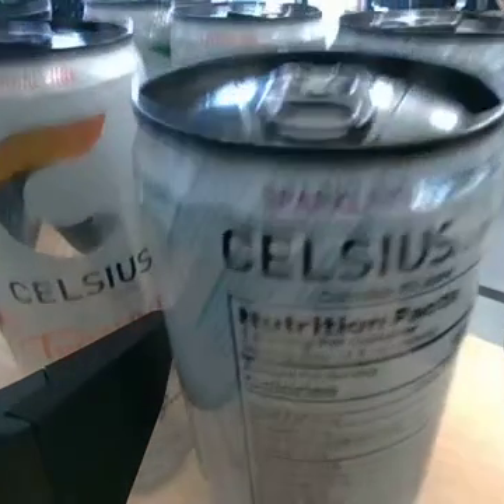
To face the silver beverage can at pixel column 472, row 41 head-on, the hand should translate 3.0 cm right and 6.5 cm up.
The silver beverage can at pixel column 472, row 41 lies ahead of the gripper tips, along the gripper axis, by 2.8 cm.
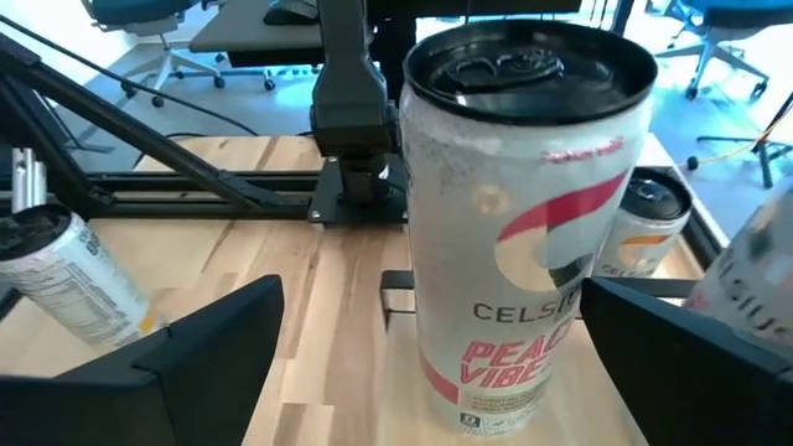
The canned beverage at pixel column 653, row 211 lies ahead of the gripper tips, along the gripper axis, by 15.1 cm.
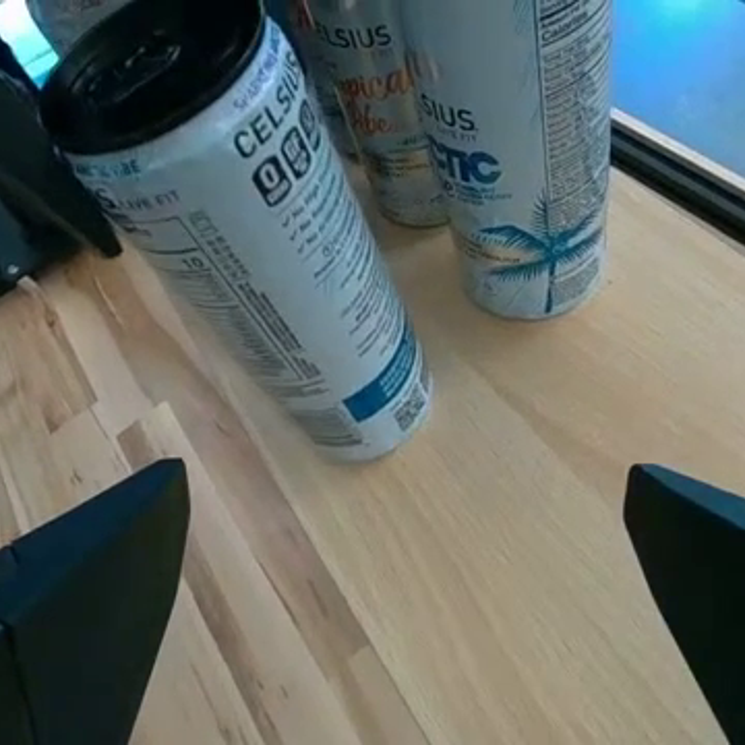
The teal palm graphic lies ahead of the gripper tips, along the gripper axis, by 13.3 cm.
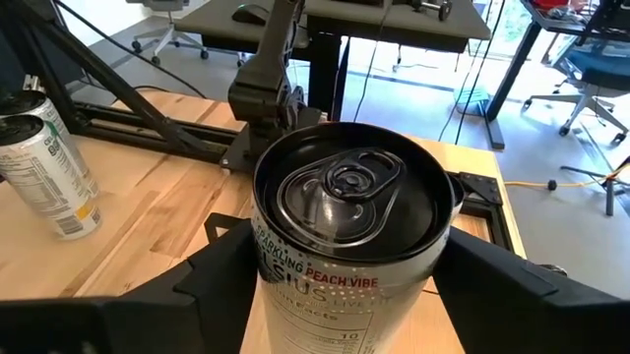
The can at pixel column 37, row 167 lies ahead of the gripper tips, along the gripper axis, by 21.7 cm.
